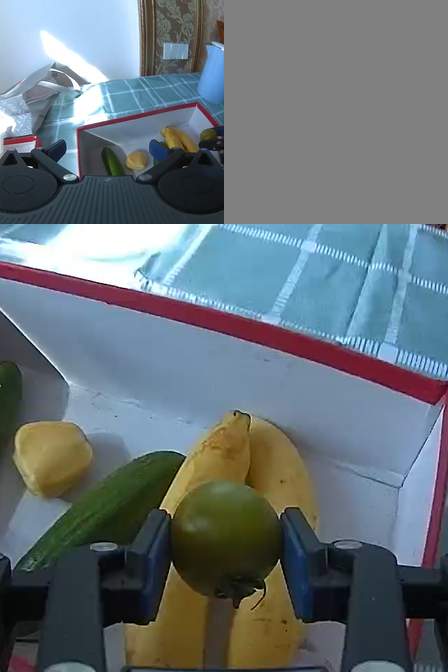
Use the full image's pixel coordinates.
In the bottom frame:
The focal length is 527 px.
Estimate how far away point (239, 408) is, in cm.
29.6
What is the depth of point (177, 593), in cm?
21.7
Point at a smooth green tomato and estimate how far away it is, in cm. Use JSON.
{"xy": [225, 536], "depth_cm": 12.8}
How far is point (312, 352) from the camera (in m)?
0.247
